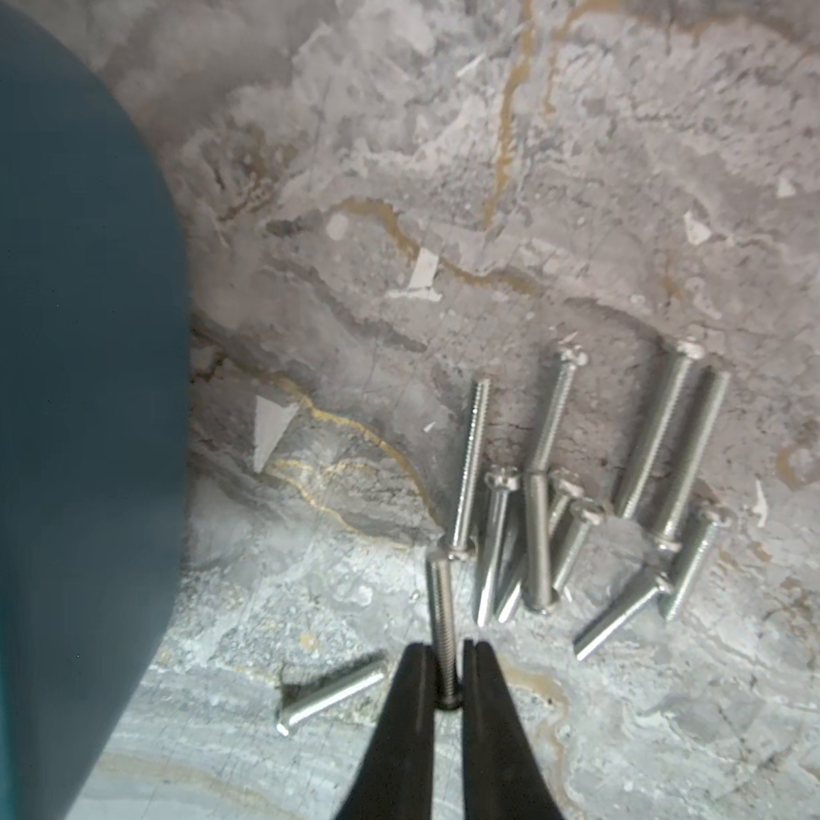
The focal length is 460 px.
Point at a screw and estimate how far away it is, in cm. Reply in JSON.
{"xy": [685, 351], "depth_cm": 9.9}
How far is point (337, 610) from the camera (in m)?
0.125
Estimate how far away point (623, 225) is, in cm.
9.9
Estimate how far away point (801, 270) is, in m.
0.103
